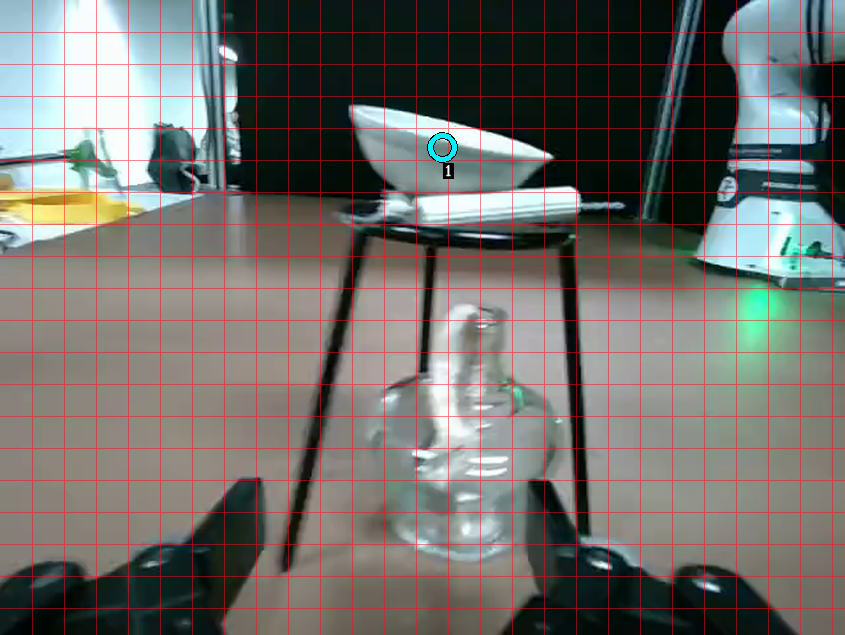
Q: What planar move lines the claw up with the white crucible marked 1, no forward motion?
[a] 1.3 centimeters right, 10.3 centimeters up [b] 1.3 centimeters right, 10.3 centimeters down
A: a
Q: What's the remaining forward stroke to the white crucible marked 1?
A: 0.8 centimeters
